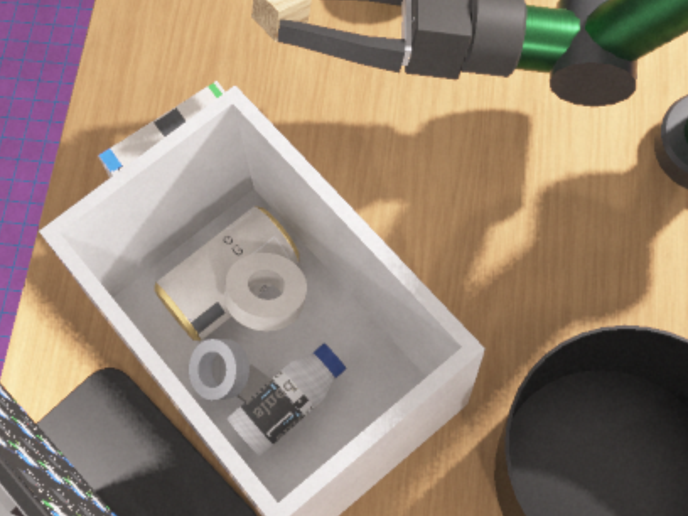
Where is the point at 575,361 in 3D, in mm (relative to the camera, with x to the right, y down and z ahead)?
(196, 88, 931)

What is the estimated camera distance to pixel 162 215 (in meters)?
0.951

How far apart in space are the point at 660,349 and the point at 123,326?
0.432 meters

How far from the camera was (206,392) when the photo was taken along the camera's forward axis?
946 mm

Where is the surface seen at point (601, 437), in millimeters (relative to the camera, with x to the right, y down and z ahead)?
(221, 154, 946)

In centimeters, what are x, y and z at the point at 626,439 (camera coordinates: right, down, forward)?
(24.2, 15.5, 94.5)

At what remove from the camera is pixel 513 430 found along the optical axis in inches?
37.41

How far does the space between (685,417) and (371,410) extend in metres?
0.270

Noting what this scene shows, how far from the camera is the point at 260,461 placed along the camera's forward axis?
0.948m

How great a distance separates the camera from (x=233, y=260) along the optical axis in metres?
0.947

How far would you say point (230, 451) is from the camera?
0.783 meters

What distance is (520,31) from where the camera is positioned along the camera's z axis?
90.5 centimetres

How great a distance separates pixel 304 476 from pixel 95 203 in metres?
0.297

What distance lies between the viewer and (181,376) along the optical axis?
3.206 feet

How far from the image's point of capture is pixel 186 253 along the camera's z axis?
102.1cm

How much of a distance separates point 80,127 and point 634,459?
61.3 cm
